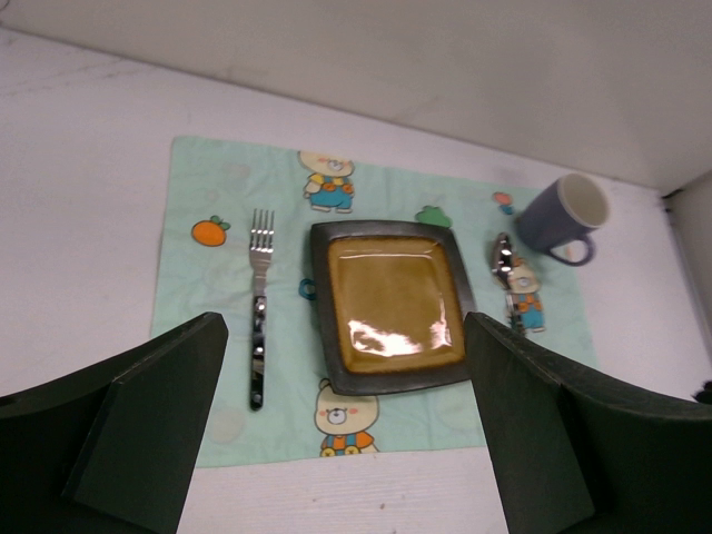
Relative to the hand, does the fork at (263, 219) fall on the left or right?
left

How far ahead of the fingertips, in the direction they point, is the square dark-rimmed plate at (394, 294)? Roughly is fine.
approx. 9 inches

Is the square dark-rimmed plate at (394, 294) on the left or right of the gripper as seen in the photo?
right

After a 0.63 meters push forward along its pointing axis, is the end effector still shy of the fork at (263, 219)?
no

